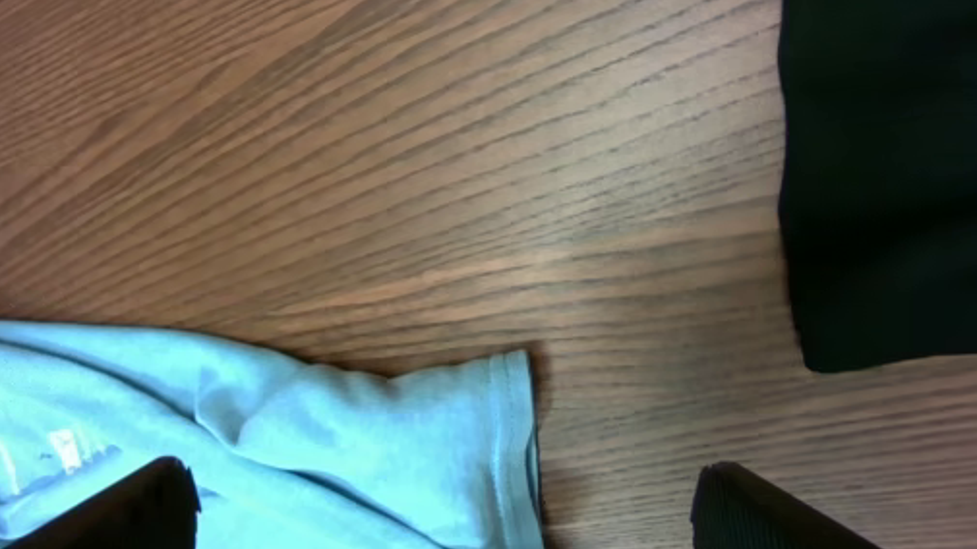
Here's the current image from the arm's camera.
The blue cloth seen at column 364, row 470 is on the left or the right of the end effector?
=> Left.
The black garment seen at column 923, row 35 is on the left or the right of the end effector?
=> Right.
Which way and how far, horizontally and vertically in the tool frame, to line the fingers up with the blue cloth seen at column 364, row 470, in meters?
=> Left 0.034 m / down 0.119 m.
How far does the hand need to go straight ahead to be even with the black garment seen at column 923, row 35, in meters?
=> ~0.139 m.
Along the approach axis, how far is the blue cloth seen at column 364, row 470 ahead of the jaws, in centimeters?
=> ~13.3 cm.
